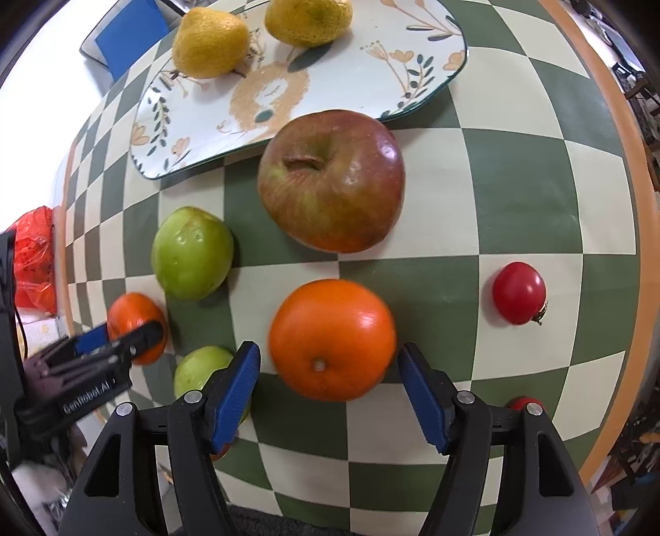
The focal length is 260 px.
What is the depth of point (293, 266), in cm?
15.6
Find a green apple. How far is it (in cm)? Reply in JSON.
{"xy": [193, 244], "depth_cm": 12.7}
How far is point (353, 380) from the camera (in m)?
0.103
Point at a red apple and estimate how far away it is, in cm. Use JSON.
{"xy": [331, 181], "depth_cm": 8.6}
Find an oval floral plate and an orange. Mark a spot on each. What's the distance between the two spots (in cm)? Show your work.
Oval floral plate: pixel (276, 78), depth ~ 13.7 cm
Orange: pixel (333, 334), depth ~ 10.0 cm
Difference across the image ~ 17.0 cm
Depth difference = 13.7 - 10.0 = 3.7 cm
Straight-line distance = sqrt(difference across the image**2 + depth difference**2) = sqrt(17.0**2 + 3.7**2) = 17.4 cm
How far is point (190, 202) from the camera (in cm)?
17.6
